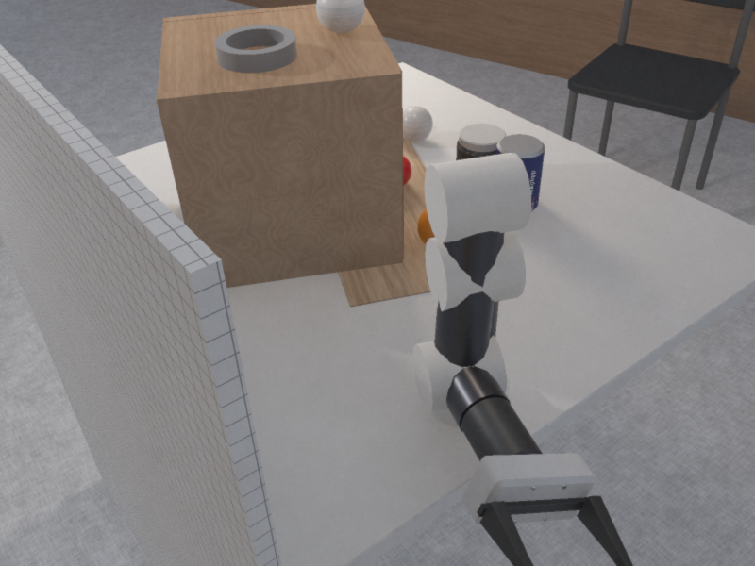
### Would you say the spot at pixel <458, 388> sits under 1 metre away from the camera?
Yes.

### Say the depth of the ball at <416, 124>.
About 1.357 metres.

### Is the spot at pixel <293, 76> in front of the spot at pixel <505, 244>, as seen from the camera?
No.

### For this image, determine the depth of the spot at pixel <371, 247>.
About 1.080 metres.

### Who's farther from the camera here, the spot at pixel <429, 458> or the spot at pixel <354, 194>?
The spot at pixel <354, 194>.

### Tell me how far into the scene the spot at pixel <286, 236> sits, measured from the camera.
About 1.039 metres.

